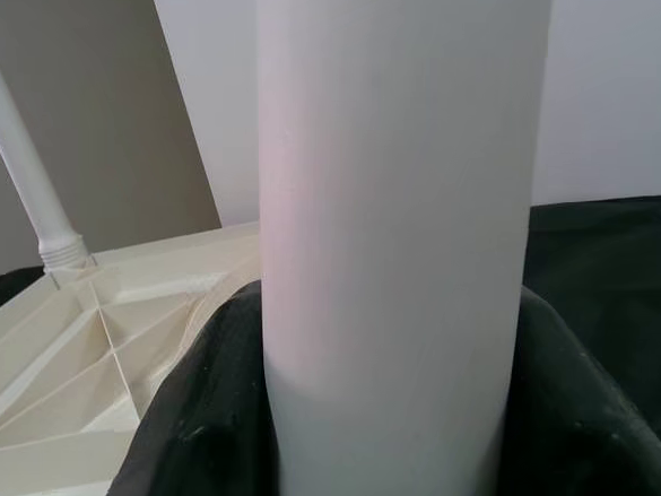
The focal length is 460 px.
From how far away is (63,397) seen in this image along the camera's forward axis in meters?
0.289

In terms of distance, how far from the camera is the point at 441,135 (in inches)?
2.14

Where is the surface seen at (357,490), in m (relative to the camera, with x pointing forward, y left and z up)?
(0.059, -0.003, -0.032)

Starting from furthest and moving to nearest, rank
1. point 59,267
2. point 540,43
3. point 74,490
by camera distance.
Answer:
point 59,267
point 74,490
point 540,43

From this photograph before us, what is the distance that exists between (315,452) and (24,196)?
52.4 cm

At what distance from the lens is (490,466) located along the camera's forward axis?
0.063 m

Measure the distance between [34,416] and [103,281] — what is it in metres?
0.201

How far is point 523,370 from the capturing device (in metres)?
0.061

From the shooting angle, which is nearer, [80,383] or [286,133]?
[286,133]

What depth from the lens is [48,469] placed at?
0.232 m

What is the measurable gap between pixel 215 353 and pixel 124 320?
14.19 inches

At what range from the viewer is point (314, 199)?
0.189 feet

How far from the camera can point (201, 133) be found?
1.763 feet

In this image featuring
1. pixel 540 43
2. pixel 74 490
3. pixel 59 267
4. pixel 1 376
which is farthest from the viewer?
pixel 59 267

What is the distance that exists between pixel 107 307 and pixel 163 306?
2.05 inches

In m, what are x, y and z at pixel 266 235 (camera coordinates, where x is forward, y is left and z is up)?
(0.062, 0.009, 0.002)

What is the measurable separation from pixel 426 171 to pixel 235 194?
514 mm

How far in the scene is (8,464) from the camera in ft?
0.778

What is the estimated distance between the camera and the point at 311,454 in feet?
0.198

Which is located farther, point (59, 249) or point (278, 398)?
point (59, 249)

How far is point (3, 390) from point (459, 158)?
0.370 m

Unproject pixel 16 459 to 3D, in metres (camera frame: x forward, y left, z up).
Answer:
(0.239, 0.165, -0.111)

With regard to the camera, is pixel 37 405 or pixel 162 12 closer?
pixel 37 405
